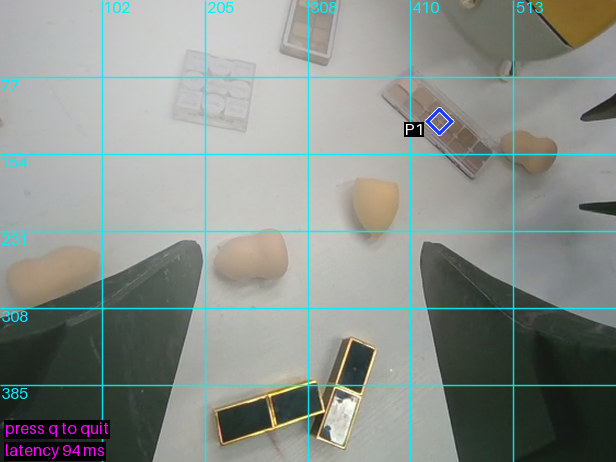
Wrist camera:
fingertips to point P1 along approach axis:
271 mm
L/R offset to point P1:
right: 124 mm
